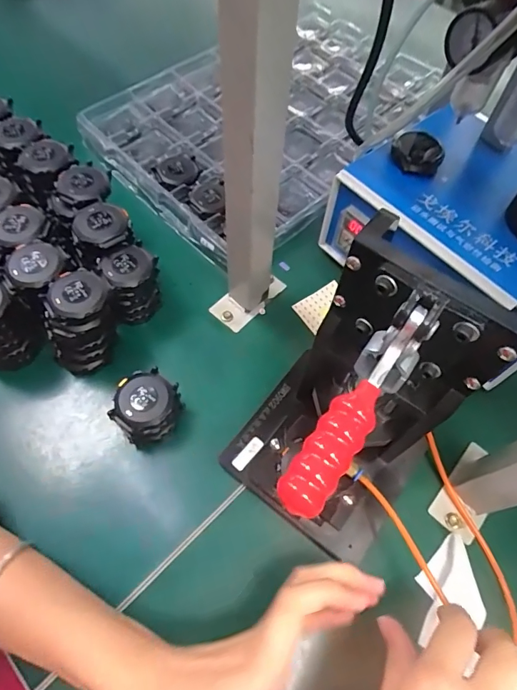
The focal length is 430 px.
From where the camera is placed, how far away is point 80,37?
2.429ft

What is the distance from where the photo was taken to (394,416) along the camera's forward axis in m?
0.33

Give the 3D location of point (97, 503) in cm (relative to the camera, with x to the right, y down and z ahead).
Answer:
(-13.7, 13.5, 36.9)

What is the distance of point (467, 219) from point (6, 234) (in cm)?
40.3

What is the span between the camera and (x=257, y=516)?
36.2 cm

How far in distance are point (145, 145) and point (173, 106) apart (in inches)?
2.45

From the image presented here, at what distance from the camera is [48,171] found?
1.393ft

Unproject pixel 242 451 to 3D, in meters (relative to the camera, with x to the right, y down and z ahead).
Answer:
(-0.013, 0.088, 0.359)

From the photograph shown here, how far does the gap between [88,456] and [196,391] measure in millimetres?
109

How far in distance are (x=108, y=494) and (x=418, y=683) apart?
26.3cm

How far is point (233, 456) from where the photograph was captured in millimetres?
358

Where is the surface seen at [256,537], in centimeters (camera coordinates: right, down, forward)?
(-0.2, 15.9, 35.9)

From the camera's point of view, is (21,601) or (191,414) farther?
(191,414)

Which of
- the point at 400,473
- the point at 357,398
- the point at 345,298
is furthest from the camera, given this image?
the point at 400,473

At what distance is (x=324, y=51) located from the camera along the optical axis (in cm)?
66.4

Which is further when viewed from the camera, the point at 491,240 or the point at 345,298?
the point at 491,240

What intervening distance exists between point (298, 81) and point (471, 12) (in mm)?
337

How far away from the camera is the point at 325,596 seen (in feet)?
0.78

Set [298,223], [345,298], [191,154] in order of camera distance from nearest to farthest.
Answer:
[345,298], [298,223], [191,154]

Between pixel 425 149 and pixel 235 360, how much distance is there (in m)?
0.27

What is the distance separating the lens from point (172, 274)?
0.46 metres

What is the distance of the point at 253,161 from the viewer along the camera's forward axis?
0.29m
